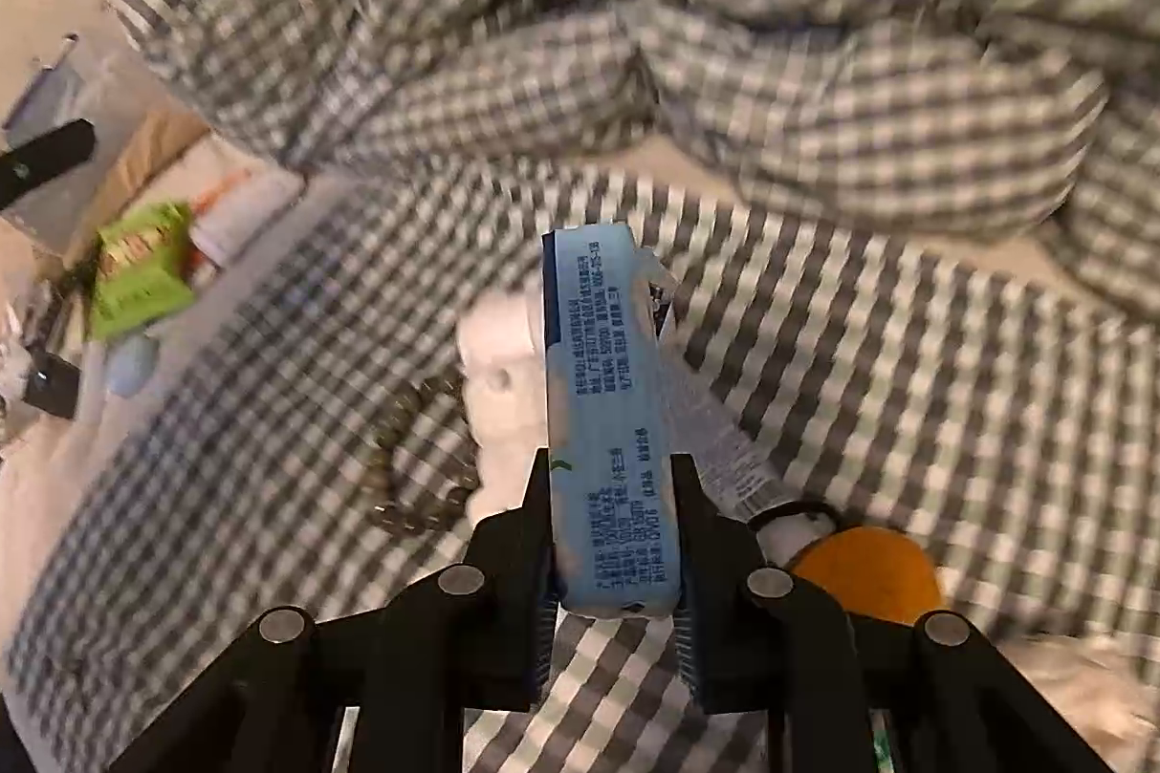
### A gripper sweeps horizontally across the image from the left edge to the right edge. Which does it pass first, the white figurine or the orange at x=868, y=574?
the white figurine

### From the camera's view, which of the two is not the leftmost: the orange at x=868, y=574 or the white figurine?
the orange

### Which direction should the light blue printed pack be pushed, toward the camera or away from the camera, so it ends up the same distance from the lens as the white figurine?
away from the camera

### If depth is the z coordinate along the optical axis, pointing away from the lens, is the depth of the white tube higher than that of the light blue printed pack?
yes

### Printing this photo line by line beginning at the top, would the orange at x=868, y=574 start printing earlier than the white tube?
no

